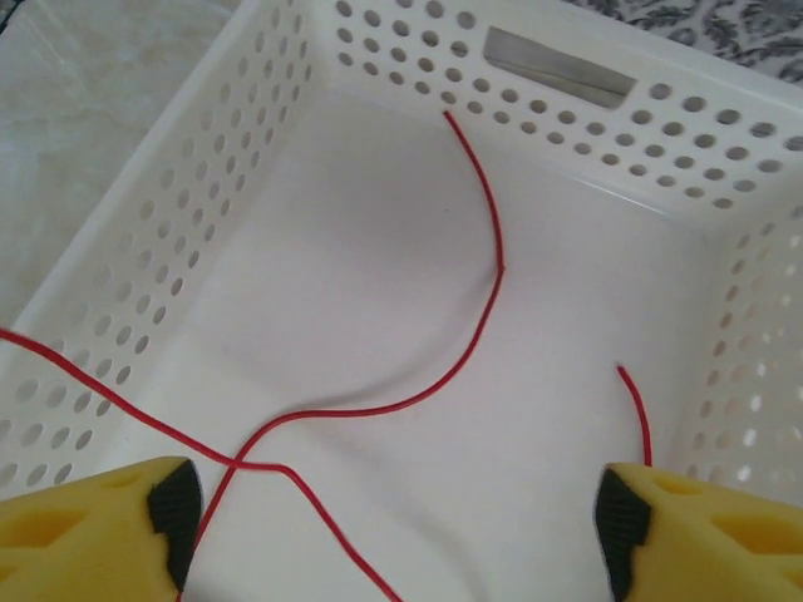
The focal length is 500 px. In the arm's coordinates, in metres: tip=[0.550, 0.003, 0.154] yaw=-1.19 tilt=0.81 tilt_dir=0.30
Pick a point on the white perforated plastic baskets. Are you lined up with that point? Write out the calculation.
White perforated plastic baskets: at (188, 251)
Spot straight below the gripper: (373, 484)
Error right in the image ≈ -0.086 m
Error up in the image ≈ 0.098 m
Image right, in the arm's axes = (cos(yaw), sin(yaw)) = (cos(-1.19), sin(-1.19)) = (0.372, -0.928)
Image up, in the arm's axes = (-sin(yaw), cos(yaw)) = (0.928, 0.372)
Move = error right · image right + error up · image up = -0.086 · (0.372, -0.928) + 0.098 · (0.928, 0.372) = (0.059, 0.116) m
New position = tip + move = (0.550, 0.003) + (0.059, 0.116) = (0.609, 0.119) m
Length of the move = √(0.059² + 0.116²) = 0.130 m
Lined up (within 0.02 m)? 0.130 ≥ 0.02, so no
